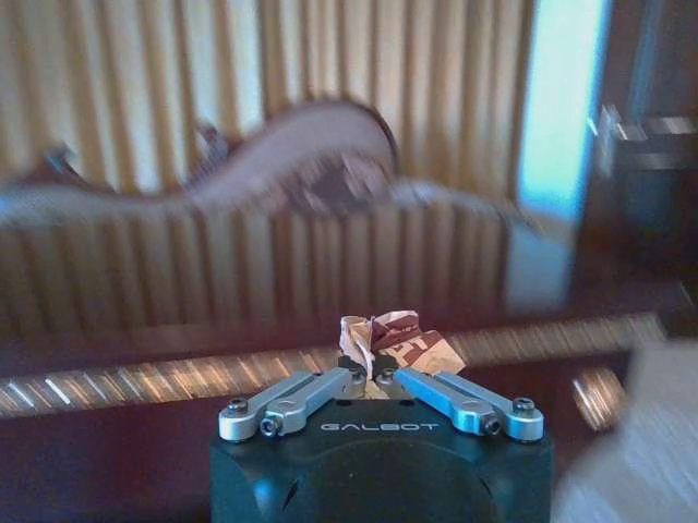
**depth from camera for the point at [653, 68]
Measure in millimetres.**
around 1596 mm

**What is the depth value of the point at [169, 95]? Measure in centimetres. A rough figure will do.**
around 215 cm

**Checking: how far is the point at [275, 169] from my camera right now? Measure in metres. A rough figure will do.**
around 1.74 m

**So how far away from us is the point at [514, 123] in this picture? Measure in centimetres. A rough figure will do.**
around 256 cm

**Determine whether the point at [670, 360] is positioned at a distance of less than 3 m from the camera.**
yes

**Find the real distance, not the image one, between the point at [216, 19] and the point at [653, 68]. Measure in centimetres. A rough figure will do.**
around 193 cm

